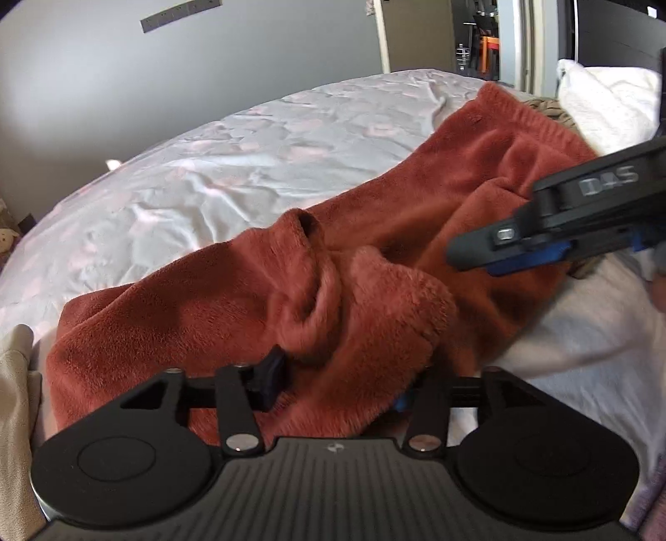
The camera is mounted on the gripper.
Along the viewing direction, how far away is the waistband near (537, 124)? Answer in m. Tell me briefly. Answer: Maybe 0.231 meters.
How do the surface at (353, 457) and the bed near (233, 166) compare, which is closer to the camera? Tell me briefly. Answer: The surface at (353, 457) sits closer.
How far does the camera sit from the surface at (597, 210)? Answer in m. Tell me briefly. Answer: The depth is 0.083 meters.
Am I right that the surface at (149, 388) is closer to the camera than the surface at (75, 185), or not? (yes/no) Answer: yes
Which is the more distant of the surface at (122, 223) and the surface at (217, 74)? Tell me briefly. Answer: The surface at (217, 74) is further away.
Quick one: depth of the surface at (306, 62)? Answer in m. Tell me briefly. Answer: It's roughly 1.410 meters from the lens.
